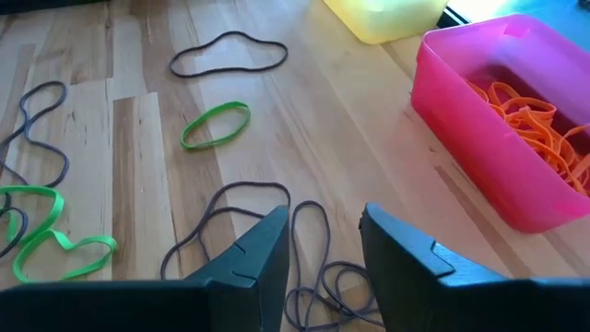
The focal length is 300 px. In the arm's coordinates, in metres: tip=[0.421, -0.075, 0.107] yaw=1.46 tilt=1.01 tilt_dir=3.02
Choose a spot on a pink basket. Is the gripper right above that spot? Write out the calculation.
Pink basket: at (509, 50)
Going straight down, the gripper lands at: (315, 296)
Gap right in the image ≈ 0.204 m
Gap up in the image ≈ 0.228 m
Image right, in the arm's axes = (cos(yaw), sin(yaw)) = (cos(1.46), sin(1.46)) = (0.111, 0.994)
Image up, in the arm's axes = (-sin(yaw), cos(yaw)) = (-0.994, 0.111)
Move = gap right × image right + gap up × image up = 0.204 × (0.111, 0.994) + 0.228 × (-0.994, 0.111) = (-0.204, 0.228) m
Target = tip + move = (0.421, -0.075) + (-0.204, 0.228) = (0.217, 0.153) m
Length of the move = √((-0.204)² + 0.228²) = 0.306 m
Lined up (within 0.02 m)? 0.306 ≥ 0.02, so no
